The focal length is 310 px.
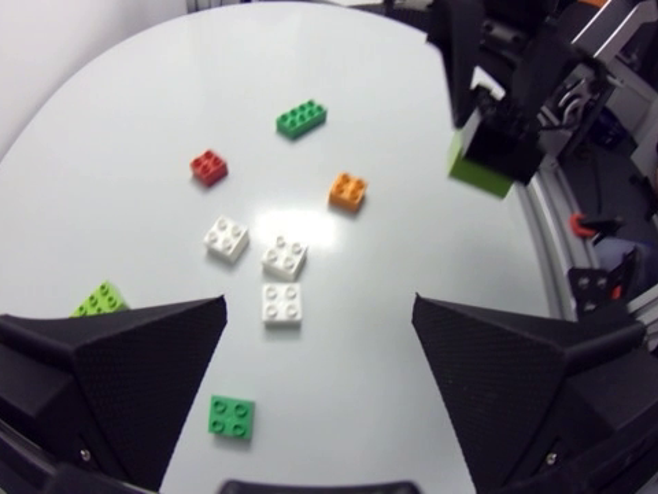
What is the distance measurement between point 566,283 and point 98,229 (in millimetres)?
516

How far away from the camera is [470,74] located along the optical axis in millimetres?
129

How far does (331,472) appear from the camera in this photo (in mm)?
200

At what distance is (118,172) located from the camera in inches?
12.59

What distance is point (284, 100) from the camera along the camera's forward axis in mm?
410

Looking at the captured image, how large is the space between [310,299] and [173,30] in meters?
0.716

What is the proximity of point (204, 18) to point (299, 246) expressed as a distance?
71.3cm

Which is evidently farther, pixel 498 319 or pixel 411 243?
pixel 411 243

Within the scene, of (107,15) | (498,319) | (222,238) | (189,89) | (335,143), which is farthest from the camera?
(107,15)

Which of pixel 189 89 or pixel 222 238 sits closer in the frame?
pixel 222 238

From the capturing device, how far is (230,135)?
0.366m

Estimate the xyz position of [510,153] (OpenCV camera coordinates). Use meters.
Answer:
(0.072, -0.035, 0.103)

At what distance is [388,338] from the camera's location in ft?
0.854

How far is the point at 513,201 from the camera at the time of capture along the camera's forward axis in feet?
1.176

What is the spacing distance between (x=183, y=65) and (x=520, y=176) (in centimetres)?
57.5

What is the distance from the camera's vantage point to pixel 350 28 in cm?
58.4

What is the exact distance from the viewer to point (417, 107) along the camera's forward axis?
436 millimetres

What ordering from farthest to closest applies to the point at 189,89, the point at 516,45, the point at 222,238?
the point at 189,89 > the point at 222,238 > the point at 516,45

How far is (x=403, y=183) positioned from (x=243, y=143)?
201 millimetres

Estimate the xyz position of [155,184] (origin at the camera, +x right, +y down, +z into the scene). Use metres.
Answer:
(-0.201, -0.070, 0.316)

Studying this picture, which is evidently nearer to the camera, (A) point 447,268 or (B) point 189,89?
(A) point 447,268

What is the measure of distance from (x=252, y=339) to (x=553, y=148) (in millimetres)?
441

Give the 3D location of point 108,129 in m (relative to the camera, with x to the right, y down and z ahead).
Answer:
(-0.330, -0.170, 0.357)
